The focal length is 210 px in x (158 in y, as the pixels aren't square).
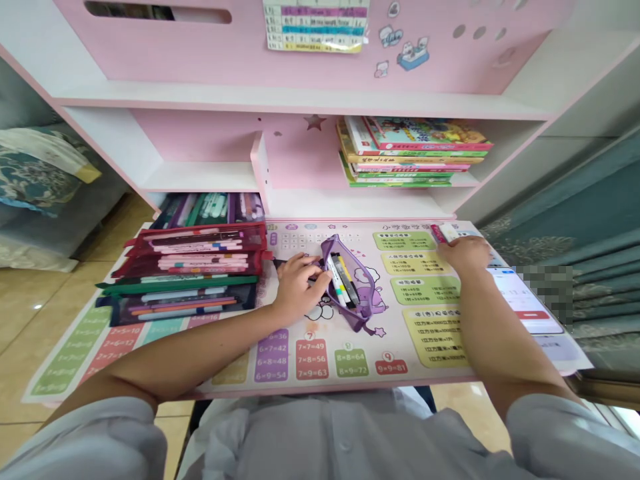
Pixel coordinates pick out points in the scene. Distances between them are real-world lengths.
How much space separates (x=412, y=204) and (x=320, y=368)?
1.866 feet

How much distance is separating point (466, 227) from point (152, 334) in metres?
0.717

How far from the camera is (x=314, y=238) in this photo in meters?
0.476

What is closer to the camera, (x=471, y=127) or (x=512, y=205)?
(x=471, y=127)

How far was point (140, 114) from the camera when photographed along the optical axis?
390mm

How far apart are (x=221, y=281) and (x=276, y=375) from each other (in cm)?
20.4

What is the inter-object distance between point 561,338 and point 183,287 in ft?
2.171

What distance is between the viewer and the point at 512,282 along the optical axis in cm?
43.6

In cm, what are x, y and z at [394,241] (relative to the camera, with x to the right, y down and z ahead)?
(17.4, 0.4, 49.6)

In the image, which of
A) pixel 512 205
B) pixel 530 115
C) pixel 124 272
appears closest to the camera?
pixel 124 272

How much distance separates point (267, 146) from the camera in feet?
1.600

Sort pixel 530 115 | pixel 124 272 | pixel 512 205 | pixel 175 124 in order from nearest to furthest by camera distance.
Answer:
pixel 124 272 < pixel 530 115 < pixel 175 124 < pixel 512 205

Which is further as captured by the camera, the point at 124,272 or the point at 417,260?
the point at 417,260

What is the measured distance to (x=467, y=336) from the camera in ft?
1.111

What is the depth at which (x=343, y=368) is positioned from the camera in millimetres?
308

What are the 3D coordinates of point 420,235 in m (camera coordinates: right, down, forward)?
(0.244, -0.015, 0.516)

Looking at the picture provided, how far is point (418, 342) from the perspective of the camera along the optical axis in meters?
0.345

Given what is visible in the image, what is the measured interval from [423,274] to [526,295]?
189 millimetres

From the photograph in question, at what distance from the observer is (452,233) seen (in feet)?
1.695

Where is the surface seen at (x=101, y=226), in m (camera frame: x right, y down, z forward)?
(-1.326, -0.111, 1.185)

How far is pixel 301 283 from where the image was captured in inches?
12.17

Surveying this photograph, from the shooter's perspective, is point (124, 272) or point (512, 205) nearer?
point (124, 272)

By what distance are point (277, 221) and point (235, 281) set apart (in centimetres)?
22.4
